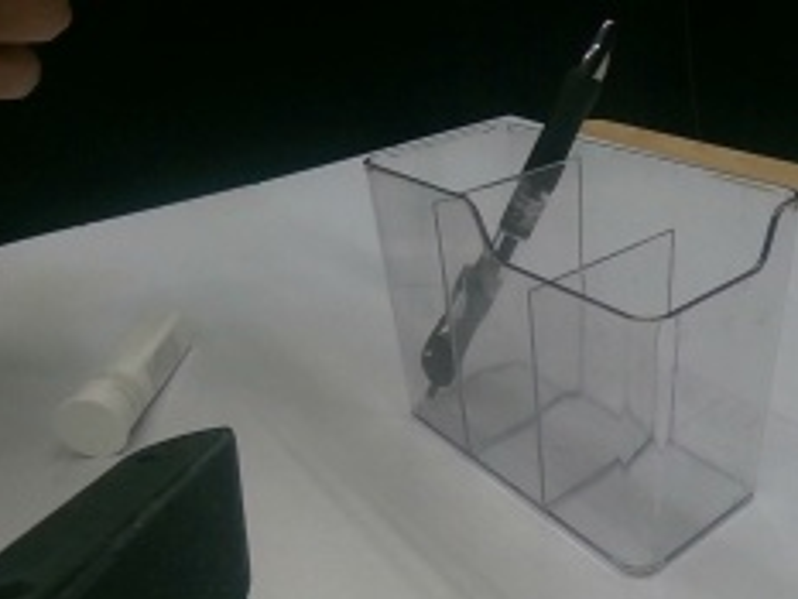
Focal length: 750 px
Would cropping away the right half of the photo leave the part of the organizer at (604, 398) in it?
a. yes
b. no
b. no
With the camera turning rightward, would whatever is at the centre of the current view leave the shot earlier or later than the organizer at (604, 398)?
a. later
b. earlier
b. earlier
